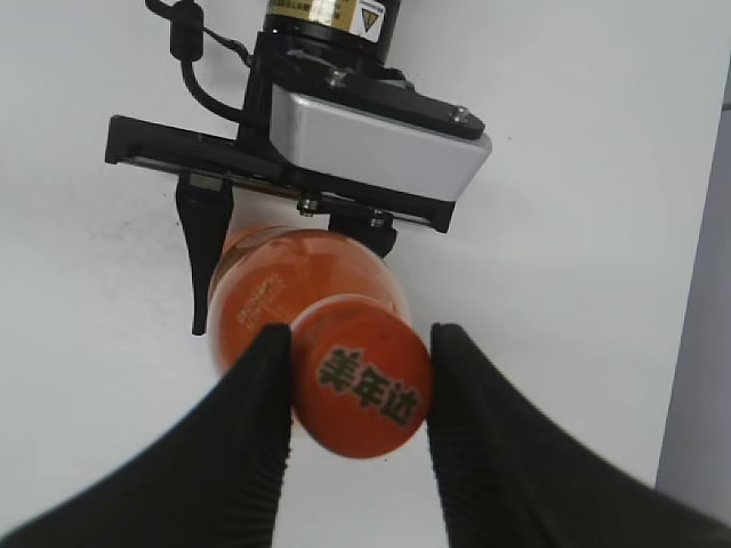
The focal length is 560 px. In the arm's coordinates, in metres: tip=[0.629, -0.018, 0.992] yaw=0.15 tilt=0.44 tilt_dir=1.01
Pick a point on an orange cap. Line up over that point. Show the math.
Orange cap: pixel (362, 392)
Spot straight below the gripper: (362, 372)
Gap right in the picture ≈ -0.005 m
Gap up in the picture ≈ 0.001 m
Picture right, in the arm's axes = (cos(yaw), sin(yaw)) = (cos(0.15), sin(0.15)) = (0.989, 0.149)
Picture up, in the arm's axes = (-sin(yaw), cos(yaw)) = (-0.149, 0.989)
Move = gap right × picture right + gap up × picture up = -0.005 × (0.989, 0.149) + 0.001 × (-0.149, 0.989) = (-0.005, 0.000) m
Goal = tip + move = (0.629, -0.018) + (-0.005, 0.000) = (0.624, -0.018) m
Distance to move = √((-0.005)² + 0.000²) = 0.005 m
Lined up to begin with (within 0.02 m)? 0.005 < 0.02, so yes
